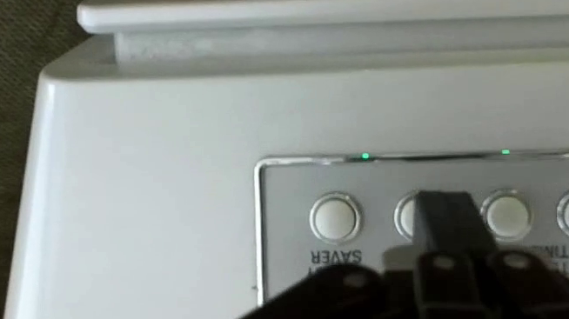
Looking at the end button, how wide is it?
0.6in.
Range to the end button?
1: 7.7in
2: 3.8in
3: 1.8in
1: 7.7in
